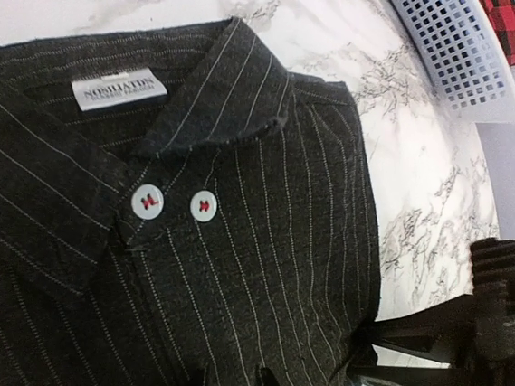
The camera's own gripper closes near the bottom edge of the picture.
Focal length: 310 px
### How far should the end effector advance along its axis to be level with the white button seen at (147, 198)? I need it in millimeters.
35 mm

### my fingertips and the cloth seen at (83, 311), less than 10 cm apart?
yes

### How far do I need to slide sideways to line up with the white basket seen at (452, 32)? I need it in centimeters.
right 23.7 cm

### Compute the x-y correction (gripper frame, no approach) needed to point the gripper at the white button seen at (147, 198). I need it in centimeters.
left 3.0 cm; up 5.2 cm

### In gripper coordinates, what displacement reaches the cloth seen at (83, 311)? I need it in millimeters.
left 50 mm; up 22 mm; forward 8 mm

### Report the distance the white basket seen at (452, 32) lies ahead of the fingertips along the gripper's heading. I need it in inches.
9.0 in

